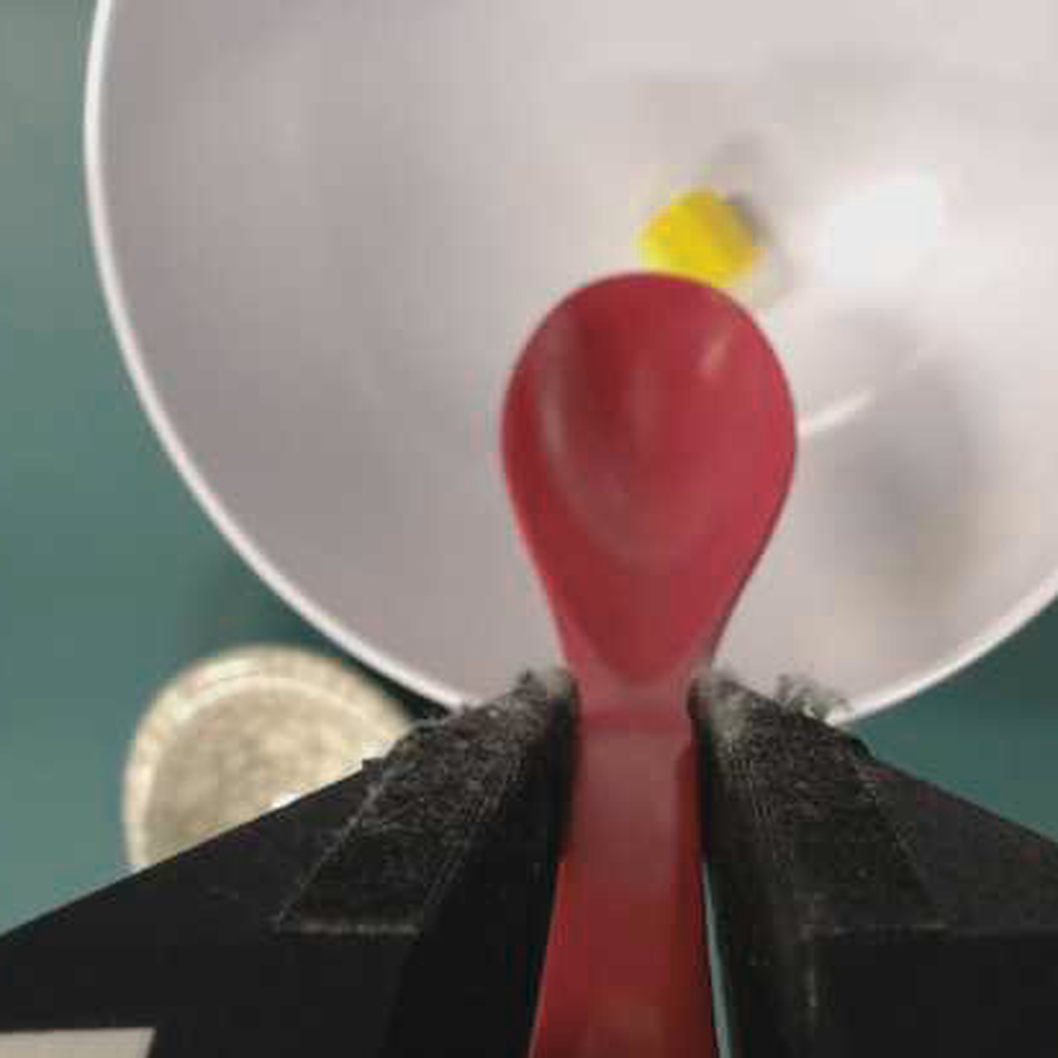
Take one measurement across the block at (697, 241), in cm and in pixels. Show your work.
Real size ≈ 1.5 cm
Edge pixels: (664, 209), (735, 279)
Size in the image = sqrt((735 - 664)^2 + (279 - 209)^2) = 100 px
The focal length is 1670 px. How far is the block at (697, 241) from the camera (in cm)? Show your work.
Depth = focal length * real size / size in the image = 1670 * 1.5 / 100 = 25.1 cm
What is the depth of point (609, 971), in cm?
14.7
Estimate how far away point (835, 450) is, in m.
0.25
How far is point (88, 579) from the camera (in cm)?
32.3
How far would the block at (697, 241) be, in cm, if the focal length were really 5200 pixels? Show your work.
Depth = focal length * real size / size in the image = 5200 * 1.5 / 100 = 78.0 cm
